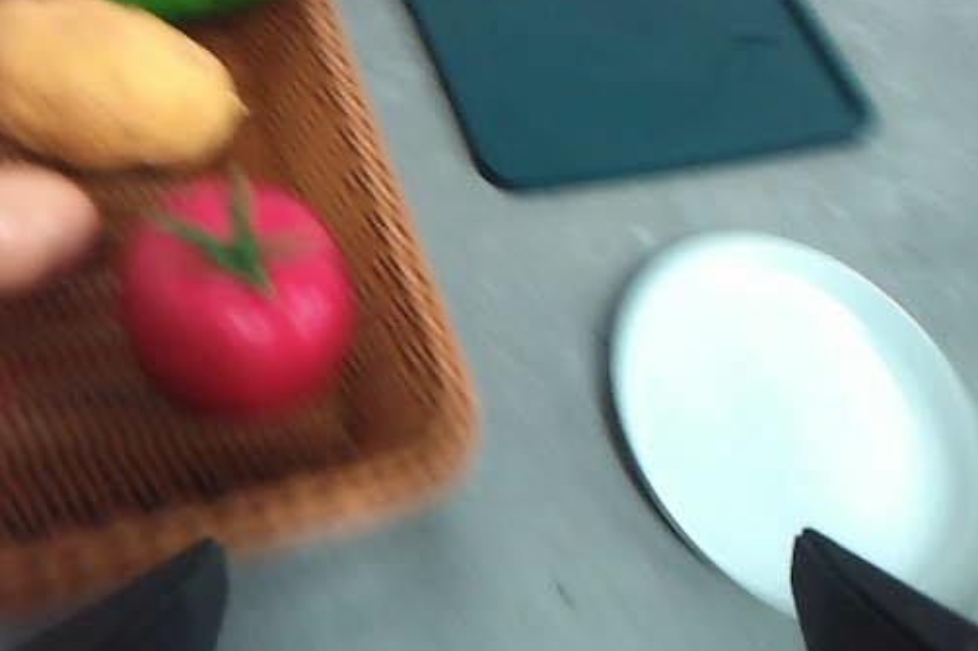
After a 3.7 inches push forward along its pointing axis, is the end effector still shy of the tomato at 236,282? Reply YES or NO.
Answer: YES
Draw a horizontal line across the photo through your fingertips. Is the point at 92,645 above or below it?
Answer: below
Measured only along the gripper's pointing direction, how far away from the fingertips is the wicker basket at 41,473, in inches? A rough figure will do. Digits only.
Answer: 7
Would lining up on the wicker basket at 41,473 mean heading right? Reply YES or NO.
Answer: NO
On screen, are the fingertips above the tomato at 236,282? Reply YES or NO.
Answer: NO
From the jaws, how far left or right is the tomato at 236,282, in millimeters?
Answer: left by 90
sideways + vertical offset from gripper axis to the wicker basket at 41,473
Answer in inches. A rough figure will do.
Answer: left by 7; down by 3
